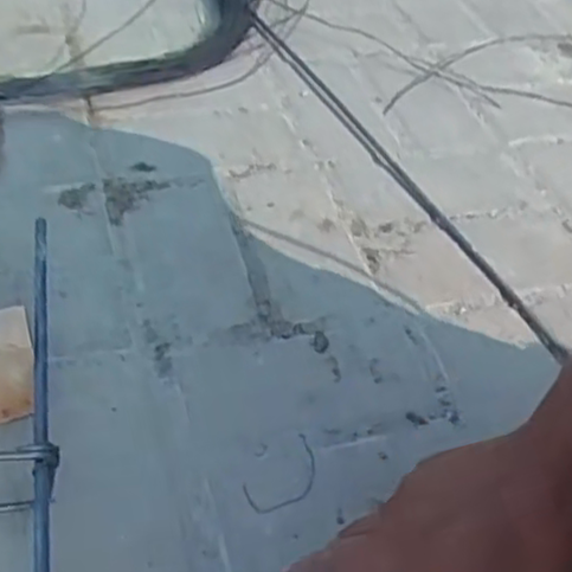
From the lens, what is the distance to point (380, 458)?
60.2cm

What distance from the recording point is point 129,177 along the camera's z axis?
2.620 ft

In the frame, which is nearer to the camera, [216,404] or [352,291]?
[216,404]

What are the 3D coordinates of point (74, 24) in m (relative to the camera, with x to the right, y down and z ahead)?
(-0.264, -0.326, 1.030)

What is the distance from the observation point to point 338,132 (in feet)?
2.928

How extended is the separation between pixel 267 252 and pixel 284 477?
22.7 centimetres

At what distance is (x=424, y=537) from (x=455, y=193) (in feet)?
1.646

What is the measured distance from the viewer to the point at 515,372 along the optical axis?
0.676 m

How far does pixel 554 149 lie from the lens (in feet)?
2.974

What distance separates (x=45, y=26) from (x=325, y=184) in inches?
17.91

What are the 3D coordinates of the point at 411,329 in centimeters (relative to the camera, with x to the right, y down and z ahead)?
(10.3, 3.6, 69.4)

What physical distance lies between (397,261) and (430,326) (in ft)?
0.249

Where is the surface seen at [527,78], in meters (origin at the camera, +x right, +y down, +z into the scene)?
(0.282, -0.242, 0.996)

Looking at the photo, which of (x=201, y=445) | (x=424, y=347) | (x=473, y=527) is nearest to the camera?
(x=473, y=527)

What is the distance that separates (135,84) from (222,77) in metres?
0.101

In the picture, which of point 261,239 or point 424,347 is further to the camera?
point 261,239

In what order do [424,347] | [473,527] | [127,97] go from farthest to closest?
[127,97] > [424,347] > [473,527]

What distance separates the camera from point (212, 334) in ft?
2.178

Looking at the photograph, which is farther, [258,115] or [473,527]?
[258,115]

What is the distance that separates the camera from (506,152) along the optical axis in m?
0.894

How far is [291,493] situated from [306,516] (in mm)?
20

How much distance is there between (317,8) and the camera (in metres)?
1.077

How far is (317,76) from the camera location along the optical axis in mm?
979
